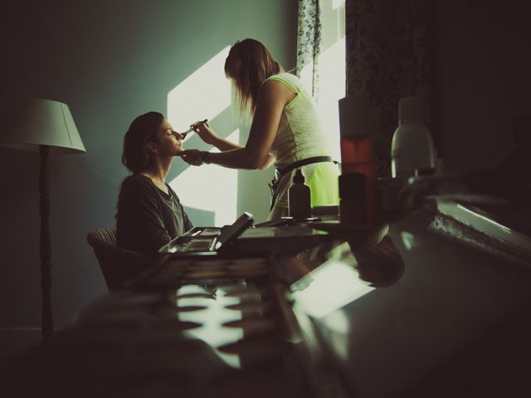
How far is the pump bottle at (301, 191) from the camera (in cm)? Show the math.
Edge pixels: (298, 169), (300, 220)
Actual size: about 15.2 cm
Size in the image = sqrt((300 - 298)^2 + (220 - 169)^2) = 51 px
Focal length: about 390 px
Depth = focal length * actual size / size in the image = 390 * 15.2 / 51 = 116.2 cm
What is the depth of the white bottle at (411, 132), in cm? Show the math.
Edge pixels: (411, 96), (414, 175)
Actual size: about 17.1 cm
Size in the image = sqrt((414 - 411)^2 + (175 - 96)^2) = 79 px
Depth = focal length * actual size / size in the image = 390 * 17.1 / 79 = 84.4 cm
